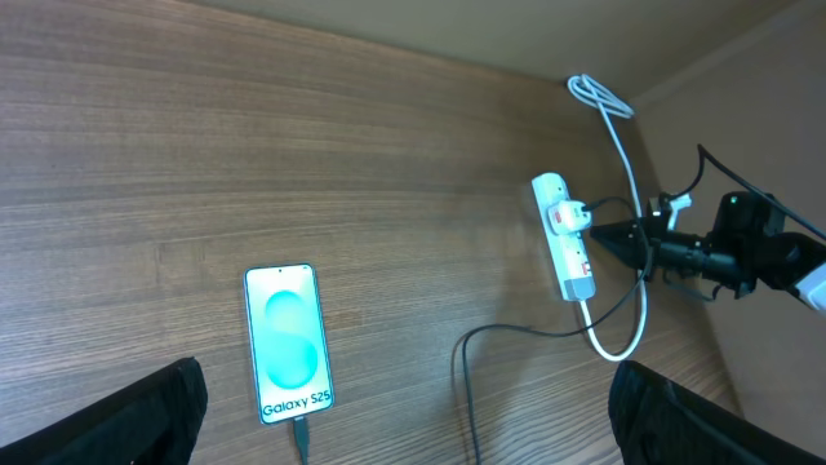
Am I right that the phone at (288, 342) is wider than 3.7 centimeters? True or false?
True

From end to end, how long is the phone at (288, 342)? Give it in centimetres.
Probably 14.3 centimeters.

